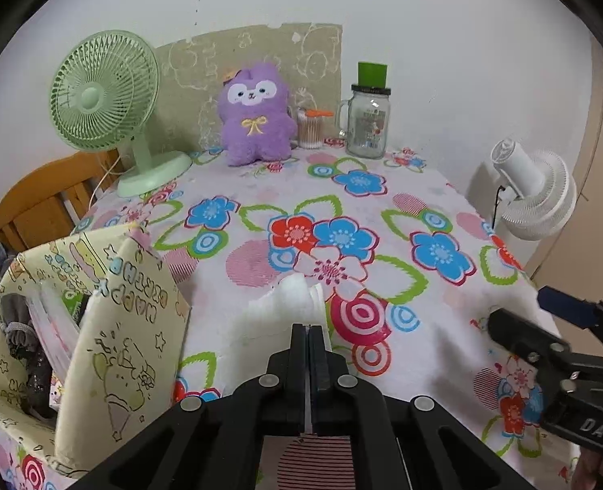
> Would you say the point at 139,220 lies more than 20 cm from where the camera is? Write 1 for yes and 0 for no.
1
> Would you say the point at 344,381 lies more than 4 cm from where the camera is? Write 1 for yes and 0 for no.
1
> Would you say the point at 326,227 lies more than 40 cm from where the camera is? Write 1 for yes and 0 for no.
0
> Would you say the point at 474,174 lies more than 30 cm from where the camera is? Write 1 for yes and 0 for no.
1
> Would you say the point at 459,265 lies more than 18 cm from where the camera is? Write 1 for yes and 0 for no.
1
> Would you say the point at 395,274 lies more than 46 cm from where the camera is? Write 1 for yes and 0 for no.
0
